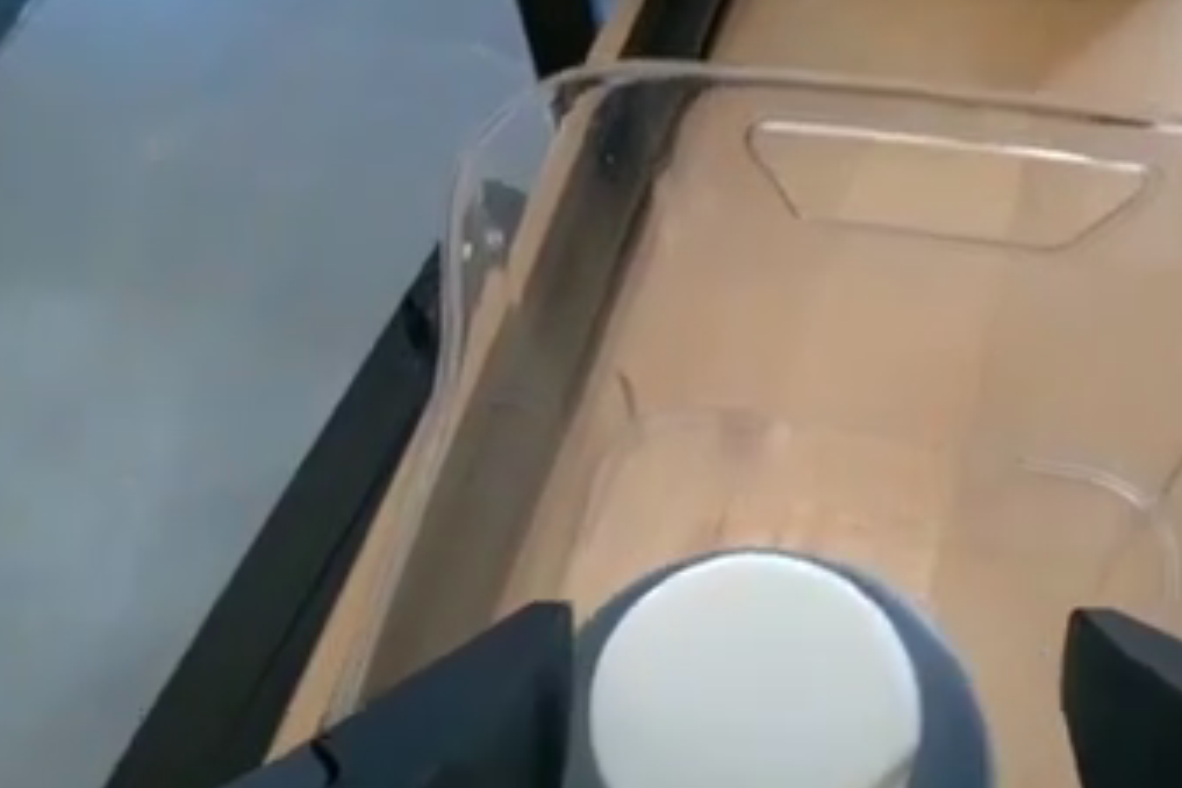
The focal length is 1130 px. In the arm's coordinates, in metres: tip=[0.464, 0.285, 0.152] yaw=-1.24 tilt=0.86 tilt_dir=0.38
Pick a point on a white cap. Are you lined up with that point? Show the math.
White cap: pixel (772, 744)
Where the gripper would land, going straight down: (815, 654)
Gap right in the image ≈ -0.004 m
Gap up in the image ≈ -0.012 m
Image right, in the arm's axes = (cos(yaw), sin(yaw)) = (cos(-1.24), sin(-1.24)) = (0.325, -0.946)
Image up, in the arm's axes = (-sin(yaw), cos(yaw)) = (0.946, 0.325)
Move = gap right * image right + gap up * image up = -0.004 * (0.325, -0.946) + (-0.012) * (0.946, 0.325) = (-0.013, 0.000) m
New position = tip + move = (0.464, 0.285) + (-0.013, 0.000) = (0.451, 0.285) m
Length of the move = sqrt((-0.013)^2 + 0.000^2) = 0.013 m
Lined up (within 0.02 m)? 0.013 < 0.02, so yes
